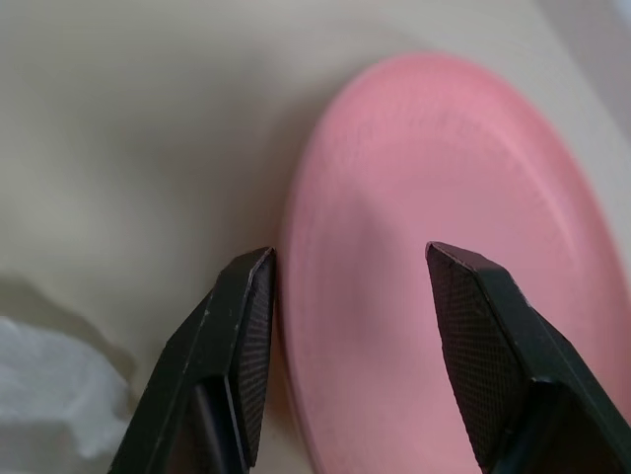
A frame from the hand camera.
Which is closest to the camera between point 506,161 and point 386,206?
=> point 386,206
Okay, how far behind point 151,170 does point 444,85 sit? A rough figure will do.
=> 68 mm
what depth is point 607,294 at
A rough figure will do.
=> 213 mm
